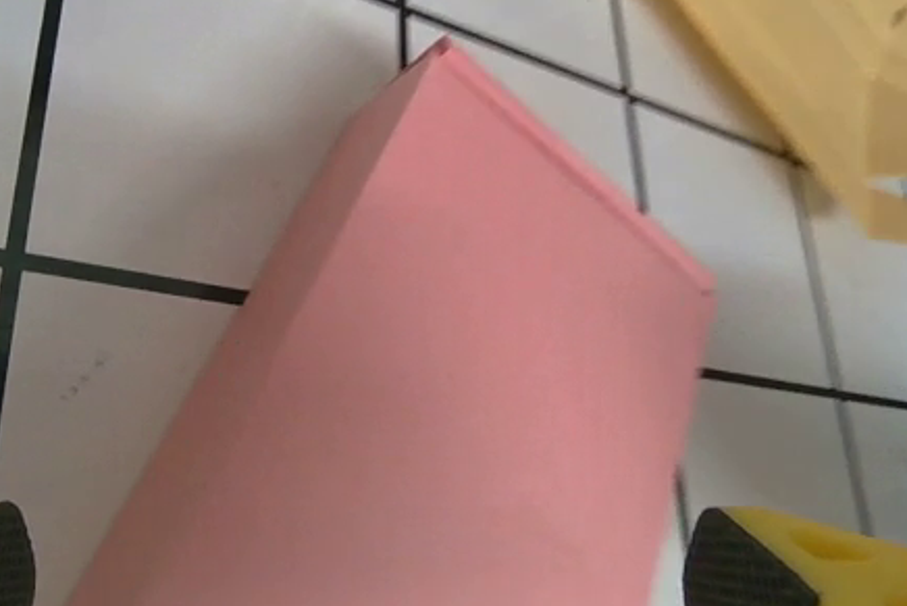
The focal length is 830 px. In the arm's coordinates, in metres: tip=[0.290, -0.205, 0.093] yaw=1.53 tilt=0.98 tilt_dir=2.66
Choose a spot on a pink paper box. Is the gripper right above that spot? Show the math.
Pink paper box: at (390, 529)
Going straight down, the gripper lands at: (196, 552)
Gap right in the picture ≈ 0.037 m
Gap up in the picture ≈ 0.005 m
Picture right, in the arm's axes = (cos(yaw), sin(yaw)) = (cos(1.53), sin(1.53)) = (0.041, 0.999)
Picture up, in the arm's axes = (-sin(yaw), cos(yaw)) = (-0.999, 0.041)
Move = gap right * picture right + gap up * picture up = 0.037 * (0.041, 0.999) + 0.005 * (-0.999, 0.041) = (-0.003, 0.037) m
Target = tip + move = (0.290, -0.205) + (-0.003, 0.037) = (0.287, -0.168) m
Distance to move = sqrt((-0.003)^2 + 0.037^2) = 0.037 m
Lined up (within 0.02 m)? 0.037 >= 0.02, so no
